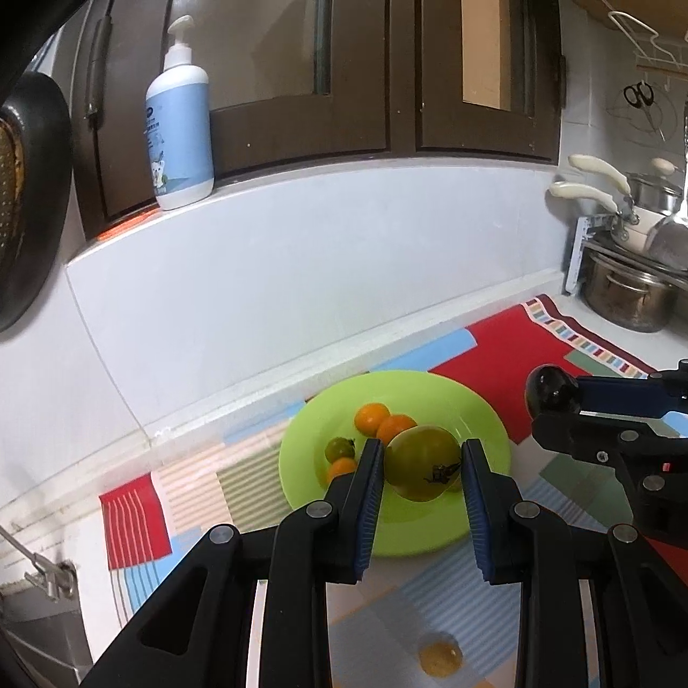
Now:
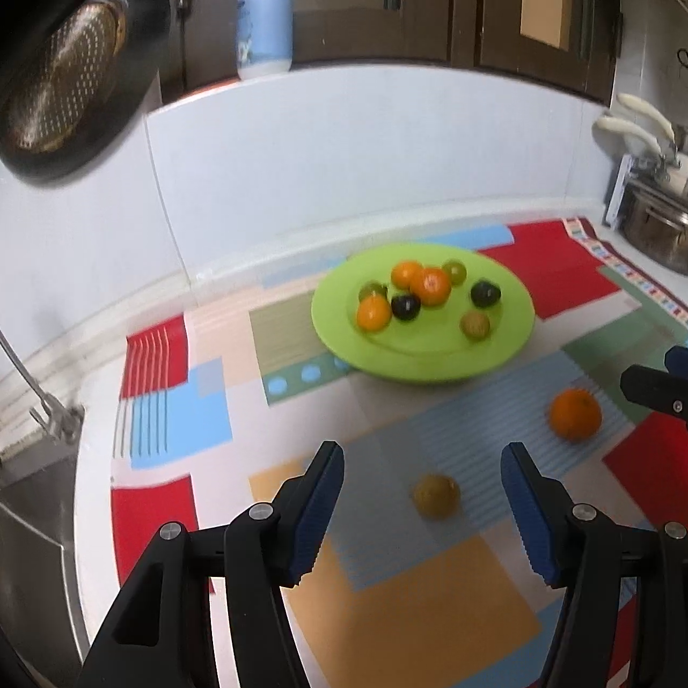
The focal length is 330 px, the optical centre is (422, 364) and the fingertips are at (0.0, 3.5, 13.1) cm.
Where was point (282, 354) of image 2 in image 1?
[257, 513]
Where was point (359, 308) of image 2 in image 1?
[328, 469]
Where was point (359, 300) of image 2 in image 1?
[326, 458]
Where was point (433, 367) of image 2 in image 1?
[413, 535]
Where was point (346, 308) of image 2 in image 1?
[314, 463]
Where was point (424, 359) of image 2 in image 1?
[402, 525]
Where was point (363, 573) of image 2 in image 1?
out of view
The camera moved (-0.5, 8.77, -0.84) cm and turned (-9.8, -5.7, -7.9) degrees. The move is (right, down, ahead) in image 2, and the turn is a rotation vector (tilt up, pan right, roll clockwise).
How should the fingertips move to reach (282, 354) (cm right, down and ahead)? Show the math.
Match in image 1: (257, 513)
Lens distortion: too large to triangulate
Depth by eye: about 28.4 cm
Right of the camera: about -12.9 cm
Down from the camera: about -0.9 cm
Offset = (right, down, depth) - fingertips = (-12.9, -0.9, 28.4) - (0.0, 3.5, 13.1) = (-12.9, -4.4, 15.3) cm
Between the fingers? no
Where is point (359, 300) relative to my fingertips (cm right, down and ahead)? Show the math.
Match in image 1: (326, 458)
Lens distortion: small
Without the rotation = (326, 458) rotated by (9.8, 5.7, 7.9) degrees = (355, 387)
Disparity in y = 387 - 300 = 87 px
Pixels from centre = 387 - 364 = 23 px
Depth = (focal length * move down - pixels from centre * move ahead) / disparity = (330 * 8.77 - 23 * (-0.84)) / 87 = (2894.1 - (-19.32)) / 87 = 2913.42 / 87 = 33.5 cm
Right of the camera: about -6.6 cm
Down from the camera: about -6.6 cm
Offset = (right, down, depth) - fingertips = (-6.6, -6.6, 33.5) - (0.0, 3.5, 13.1) = (-6.6, -10.1, 20.4) cm
Between the fingers? no
